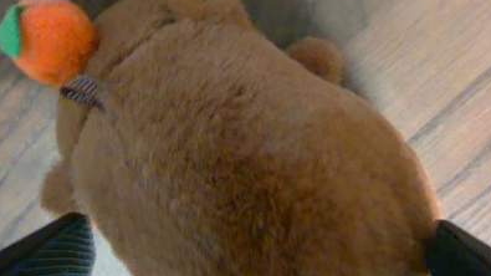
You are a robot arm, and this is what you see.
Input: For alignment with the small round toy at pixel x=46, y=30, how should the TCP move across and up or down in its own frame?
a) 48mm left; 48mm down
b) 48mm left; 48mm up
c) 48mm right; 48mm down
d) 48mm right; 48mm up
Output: b)
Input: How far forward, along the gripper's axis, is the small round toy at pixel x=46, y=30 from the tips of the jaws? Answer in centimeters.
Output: 1.9cm
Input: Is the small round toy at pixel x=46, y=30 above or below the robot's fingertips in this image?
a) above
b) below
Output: a)
